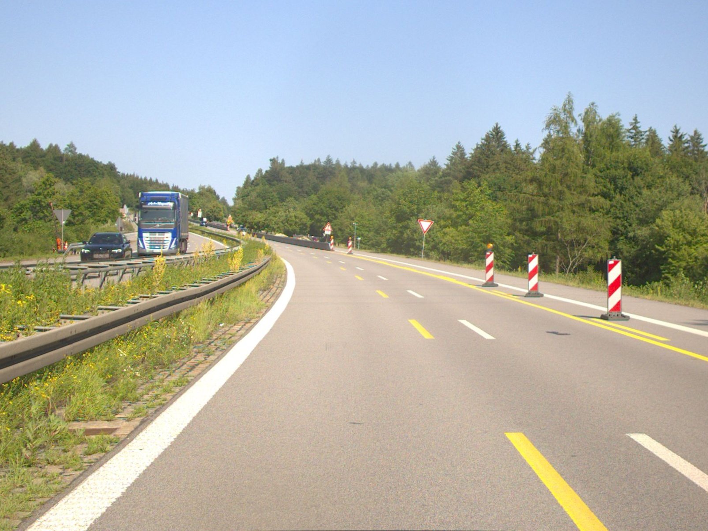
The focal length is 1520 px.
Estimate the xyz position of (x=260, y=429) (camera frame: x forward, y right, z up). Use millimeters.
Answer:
(12615, -776, -1355)

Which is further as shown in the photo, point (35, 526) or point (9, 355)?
point (9, 355)

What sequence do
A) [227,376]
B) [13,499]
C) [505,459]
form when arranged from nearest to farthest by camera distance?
[13,499], [505,459], [227,376]

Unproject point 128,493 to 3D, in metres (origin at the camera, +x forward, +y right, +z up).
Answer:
(9.42, -1.40, -1.40)

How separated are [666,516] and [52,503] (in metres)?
3.59

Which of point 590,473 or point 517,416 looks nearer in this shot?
point 590,473

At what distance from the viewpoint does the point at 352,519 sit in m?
8.49

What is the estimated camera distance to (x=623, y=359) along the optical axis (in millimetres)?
20182

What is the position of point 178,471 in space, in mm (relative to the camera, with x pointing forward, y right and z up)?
(10311, -1187, -1385)

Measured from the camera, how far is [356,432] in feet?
40.4

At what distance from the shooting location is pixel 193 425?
12.9 m

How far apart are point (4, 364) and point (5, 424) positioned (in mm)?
533

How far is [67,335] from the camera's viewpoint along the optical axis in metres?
13.3

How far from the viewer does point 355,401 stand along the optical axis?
585 inches

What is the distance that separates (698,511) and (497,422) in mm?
4340

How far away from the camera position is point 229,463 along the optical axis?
10.8 m

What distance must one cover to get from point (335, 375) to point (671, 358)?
5.02 metres

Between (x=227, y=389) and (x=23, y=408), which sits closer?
(x=23, y=408)

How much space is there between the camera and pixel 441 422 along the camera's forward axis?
13155 mm

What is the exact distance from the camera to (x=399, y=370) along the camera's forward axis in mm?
18510

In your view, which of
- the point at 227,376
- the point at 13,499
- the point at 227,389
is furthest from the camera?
the point at 227,376

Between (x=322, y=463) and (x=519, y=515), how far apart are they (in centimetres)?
233

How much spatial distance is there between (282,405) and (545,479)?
4.96 m
